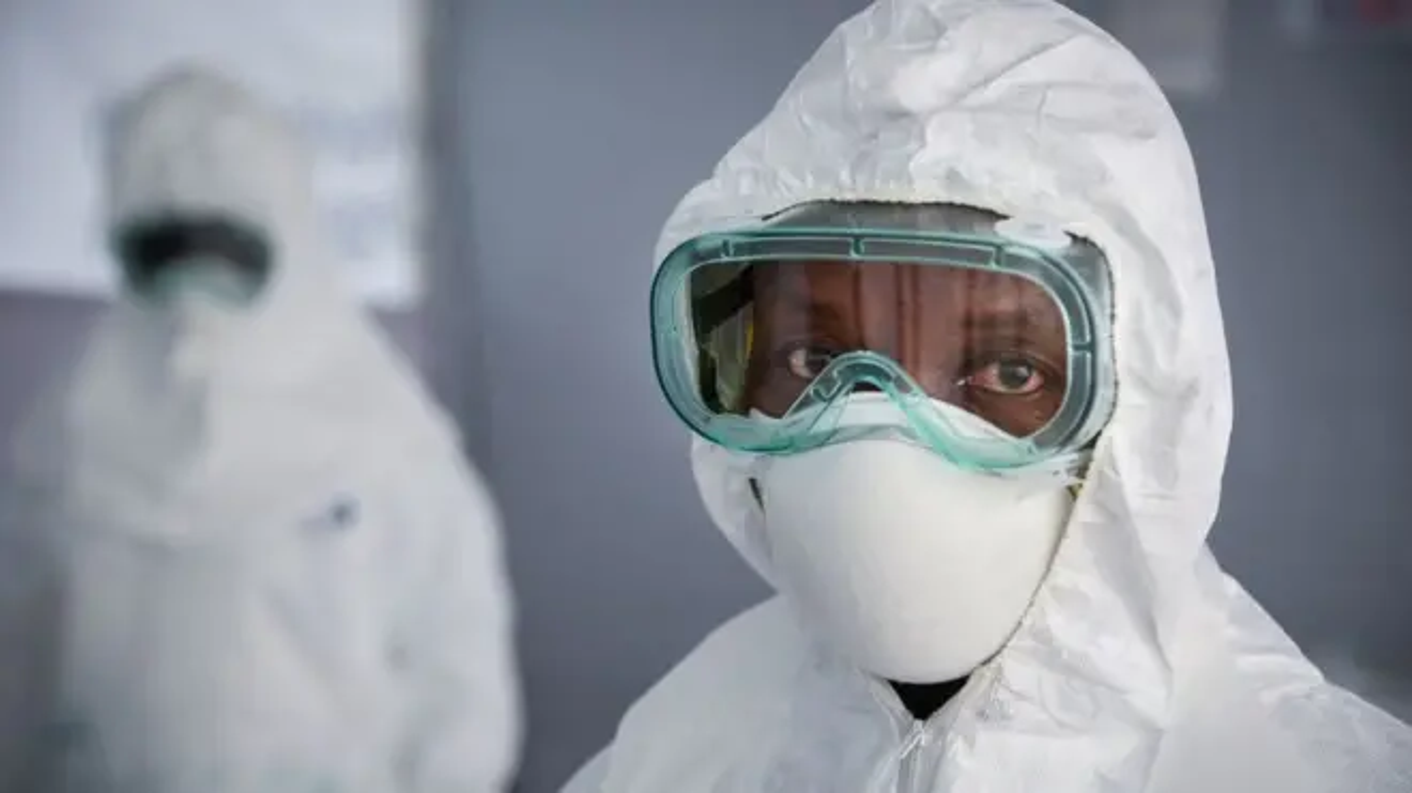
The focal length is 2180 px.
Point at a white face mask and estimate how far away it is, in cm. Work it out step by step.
Position in the image: (908, 554)
Opposite edges: (764, 518), (1038, 586)
Apparent span = √((1038 − 764)² + (586 − 518)²) = 282 px
Real span ≈ 10.3 cm
Depth = focal length × real span ÷ apparent span = 2180 × 10.3 ÷ 282 = 79.6 cm
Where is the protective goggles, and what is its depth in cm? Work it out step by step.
Position in the image: (886, 332)
Opposite edges: (655, 323), (1109, 345)
Apparent span = √((1109 − 655)² + (345 − 323)²) = 455 px
Real span ≈ 16.8 cm
Depth = focal length × real span ÷ apparent span = 2180 × 16.8 ÷ 455 = 80.5 cm
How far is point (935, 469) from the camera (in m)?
0.789
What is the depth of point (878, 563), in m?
0.790
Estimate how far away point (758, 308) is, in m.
0.857
